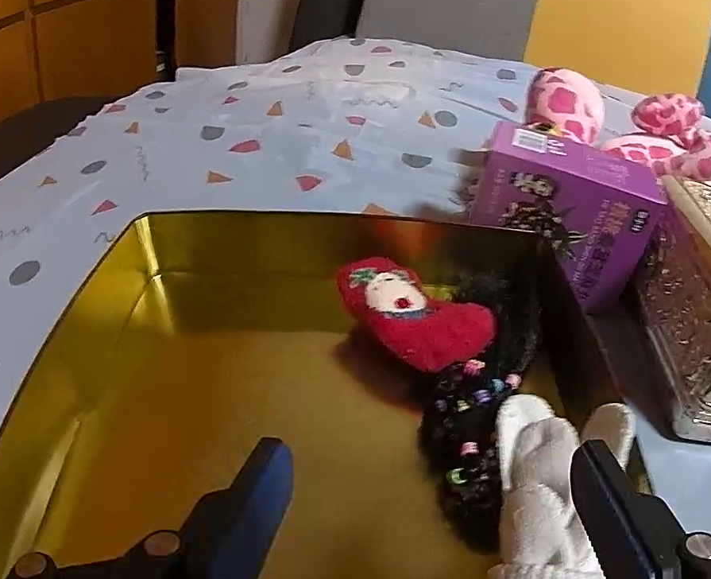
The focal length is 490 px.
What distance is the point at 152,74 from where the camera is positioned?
1061 mm

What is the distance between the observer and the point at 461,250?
1.000 feet

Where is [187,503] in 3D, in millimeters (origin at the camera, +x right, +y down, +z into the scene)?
(-83, 98, 206)

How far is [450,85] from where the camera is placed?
64.7 centimetres

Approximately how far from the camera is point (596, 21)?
0.79 metres

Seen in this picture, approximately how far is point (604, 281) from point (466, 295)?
10.2 centimetres

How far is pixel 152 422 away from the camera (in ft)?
0.79

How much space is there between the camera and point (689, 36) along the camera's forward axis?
2.363 feet

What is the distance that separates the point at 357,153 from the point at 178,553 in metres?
0.44

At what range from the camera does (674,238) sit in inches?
10.06

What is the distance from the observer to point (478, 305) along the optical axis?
25.9 cm

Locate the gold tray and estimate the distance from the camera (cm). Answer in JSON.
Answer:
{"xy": [38, 437], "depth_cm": 19.4}

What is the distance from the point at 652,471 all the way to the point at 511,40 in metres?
0.90

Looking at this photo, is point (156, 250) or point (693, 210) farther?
point (156, 250)

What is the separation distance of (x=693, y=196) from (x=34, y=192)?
59.3cm

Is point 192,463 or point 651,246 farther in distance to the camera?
point 651,246

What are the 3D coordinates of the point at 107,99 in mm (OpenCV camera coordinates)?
(-393, -292, 649)

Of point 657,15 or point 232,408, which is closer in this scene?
point 232,408
